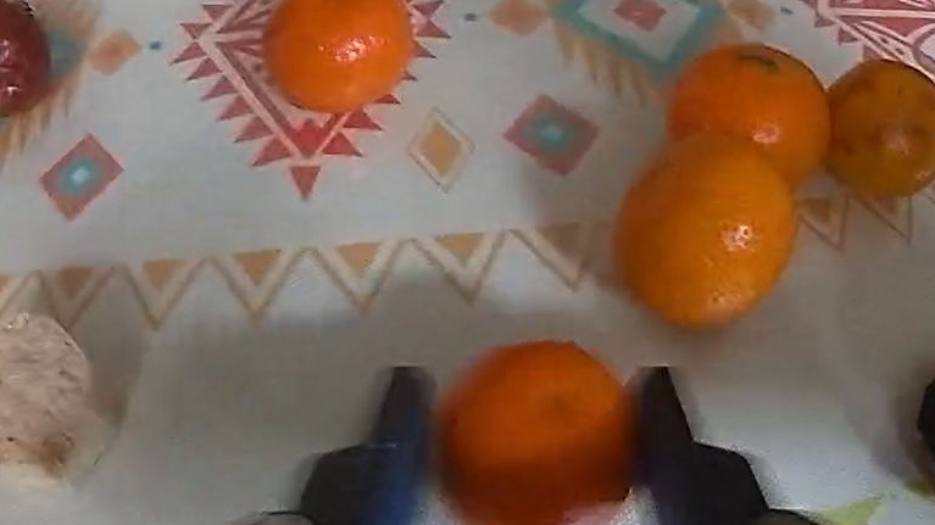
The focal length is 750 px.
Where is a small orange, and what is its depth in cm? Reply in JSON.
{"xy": [535, 440], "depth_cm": 10.3}
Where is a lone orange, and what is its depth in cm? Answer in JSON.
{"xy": [337, 39], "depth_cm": 15.6}
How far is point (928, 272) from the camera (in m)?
0.16
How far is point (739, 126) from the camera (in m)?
0.15
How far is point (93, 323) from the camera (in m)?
0.13
